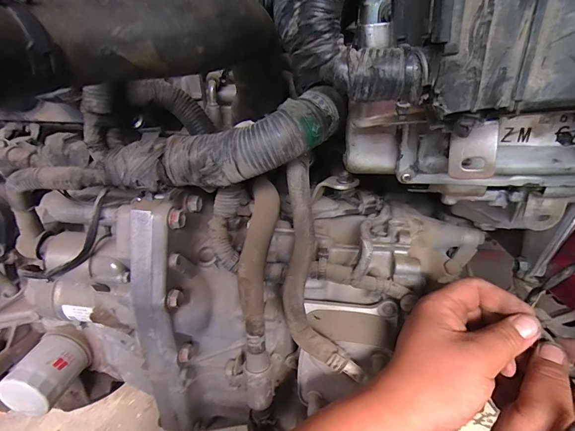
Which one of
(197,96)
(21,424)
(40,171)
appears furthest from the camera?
(21,424)

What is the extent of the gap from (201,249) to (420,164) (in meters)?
0.250

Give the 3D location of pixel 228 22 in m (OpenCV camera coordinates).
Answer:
(-0.033, -0.108, 0.187)

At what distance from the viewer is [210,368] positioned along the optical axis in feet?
1.262

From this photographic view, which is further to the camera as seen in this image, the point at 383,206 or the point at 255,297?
the point at 383,206

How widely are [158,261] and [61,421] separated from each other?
1108mm

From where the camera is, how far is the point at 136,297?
323 mm

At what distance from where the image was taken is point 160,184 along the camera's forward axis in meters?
0.273

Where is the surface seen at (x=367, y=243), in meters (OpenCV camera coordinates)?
(0.081, 0.029, 0.340)

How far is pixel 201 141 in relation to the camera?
0.876ft

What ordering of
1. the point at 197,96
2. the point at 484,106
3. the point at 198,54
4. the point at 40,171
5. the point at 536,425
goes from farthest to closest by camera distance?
the point at 197,96, the point at 40,171, the point at 536,425, the point at 198,54, the point at 484,106

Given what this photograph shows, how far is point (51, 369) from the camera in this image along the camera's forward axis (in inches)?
15.52

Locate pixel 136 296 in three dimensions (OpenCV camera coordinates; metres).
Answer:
(-0.146, 0.078, 0.322)

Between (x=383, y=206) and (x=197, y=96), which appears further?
(x=383, y=206)

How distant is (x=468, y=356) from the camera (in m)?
0.246

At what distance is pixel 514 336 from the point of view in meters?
0.261

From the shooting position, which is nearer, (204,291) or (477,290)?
(477,290)

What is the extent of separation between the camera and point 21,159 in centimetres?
32.6

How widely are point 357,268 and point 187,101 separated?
228 millimetres

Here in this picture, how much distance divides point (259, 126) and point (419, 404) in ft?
0.778

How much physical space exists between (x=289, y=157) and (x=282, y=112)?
1.31 inches

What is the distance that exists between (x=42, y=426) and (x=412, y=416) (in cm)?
124.2

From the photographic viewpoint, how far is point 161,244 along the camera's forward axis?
1.022ft
